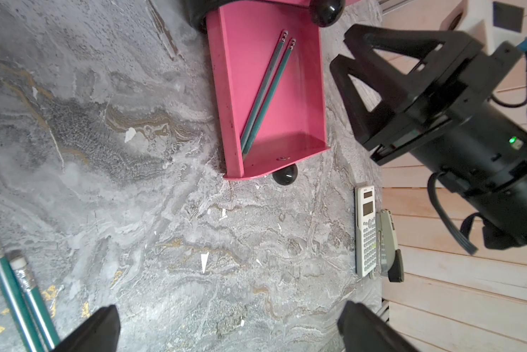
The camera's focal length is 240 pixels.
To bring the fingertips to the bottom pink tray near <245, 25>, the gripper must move 1.5cm to the right, 10.8cm up and 22.6cm forward.
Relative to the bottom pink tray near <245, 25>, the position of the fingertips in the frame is lower.
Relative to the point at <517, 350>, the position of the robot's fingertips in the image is higher.
